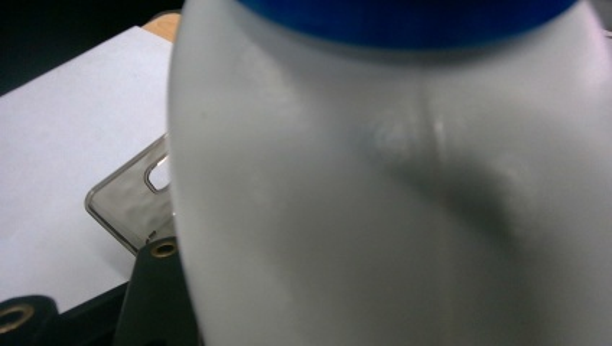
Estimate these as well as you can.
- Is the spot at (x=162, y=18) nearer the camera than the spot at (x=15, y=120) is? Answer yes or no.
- no
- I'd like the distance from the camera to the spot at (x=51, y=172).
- ~28.1 cm
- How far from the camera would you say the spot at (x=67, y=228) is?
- ~25.1 cm
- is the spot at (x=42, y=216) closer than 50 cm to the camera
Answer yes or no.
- yes
